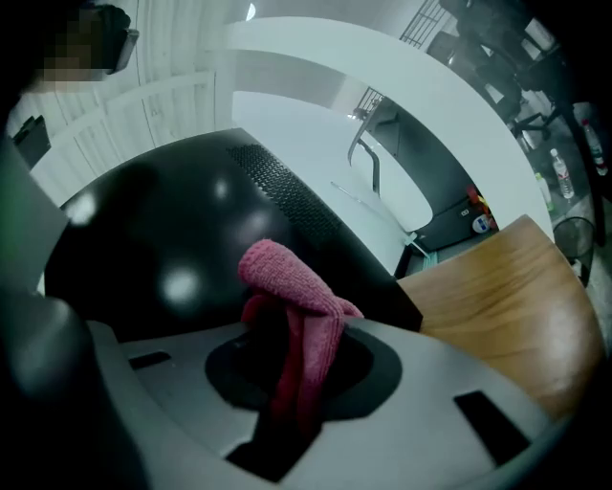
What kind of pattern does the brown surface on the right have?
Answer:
Wood grain
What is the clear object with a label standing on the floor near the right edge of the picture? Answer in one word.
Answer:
Bottle
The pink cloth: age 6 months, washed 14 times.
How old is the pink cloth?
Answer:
6 months
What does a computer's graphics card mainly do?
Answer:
Renders images for the display
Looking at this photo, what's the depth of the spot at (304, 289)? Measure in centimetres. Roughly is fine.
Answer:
Roughly 7cm.
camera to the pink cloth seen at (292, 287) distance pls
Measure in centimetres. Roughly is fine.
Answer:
Roughly 7cm.
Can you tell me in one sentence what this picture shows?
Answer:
A wide-angle view from a gripper shows a pink cloth near a glossy black surface, with a wooden surface, a white sink-like area and some bottles on the floor further back.
